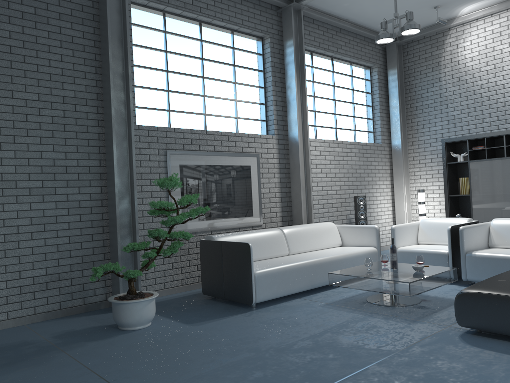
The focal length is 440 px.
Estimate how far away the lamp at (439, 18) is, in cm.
705.8
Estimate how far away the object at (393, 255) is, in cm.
451.7
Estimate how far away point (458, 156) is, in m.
7.242
